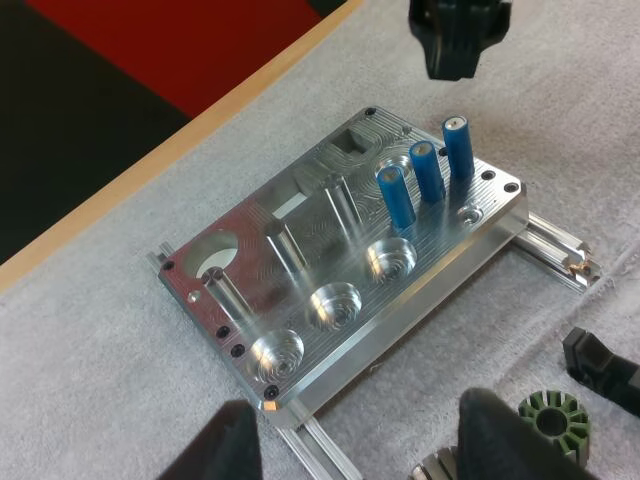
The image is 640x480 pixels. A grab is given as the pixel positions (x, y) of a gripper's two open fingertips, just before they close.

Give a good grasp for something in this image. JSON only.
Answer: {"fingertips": [[266, 268], [312, 242]]}

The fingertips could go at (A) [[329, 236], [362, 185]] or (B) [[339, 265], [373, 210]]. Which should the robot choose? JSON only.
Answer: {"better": "A", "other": "slips"}

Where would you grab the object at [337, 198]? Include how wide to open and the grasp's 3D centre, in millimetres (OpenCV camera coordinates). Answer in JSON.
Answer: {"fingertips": [[319, 220], [368, 200]], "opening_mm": 38, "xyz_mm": [9, -30, 445]}

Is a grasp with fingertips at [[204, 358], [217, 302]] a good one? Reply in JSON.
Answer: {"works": false, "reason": "finger_hits_object"}

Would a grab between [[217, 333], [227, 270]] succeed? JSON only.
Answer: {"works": true}

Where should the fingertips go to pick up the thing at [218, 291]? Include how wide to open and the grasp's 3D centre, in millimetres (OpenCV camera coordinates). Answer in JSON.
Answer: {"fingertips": [[207, 317], [252, 284]], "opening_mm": 38, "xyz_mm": [-70, 34, 421]}

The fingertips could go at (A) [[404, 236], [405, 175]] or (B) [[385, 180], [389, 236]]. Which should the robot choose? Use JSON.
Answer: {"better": "B", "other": "blocked"}

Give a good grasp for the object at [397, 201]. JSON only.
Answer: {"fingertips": [[377, 189], [422, 221]]}

